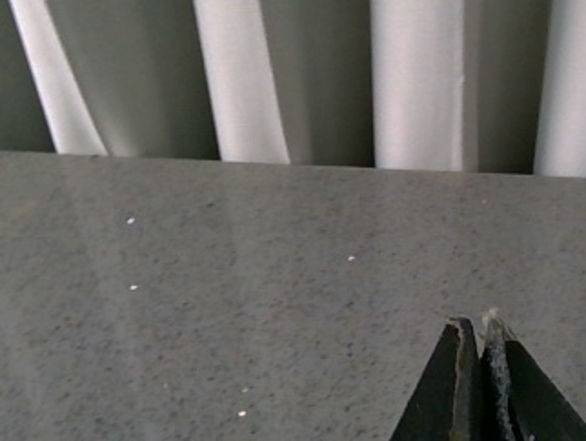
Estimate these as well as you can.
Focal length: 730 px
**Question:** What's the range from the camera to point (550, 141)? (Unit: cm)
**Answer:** 53.9cm

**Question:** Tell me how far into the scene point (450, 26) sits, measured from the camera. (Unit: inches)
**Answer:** 19.2in

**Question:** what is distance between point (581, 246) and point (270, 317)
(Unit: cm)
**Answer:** 21.8cm

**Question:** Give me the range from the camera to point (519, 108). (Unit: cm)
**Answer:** 54.9cm

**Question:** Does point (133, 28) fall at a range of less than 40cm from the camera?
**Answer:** no

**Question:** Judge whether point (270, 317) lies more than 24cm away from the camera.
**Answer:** yes

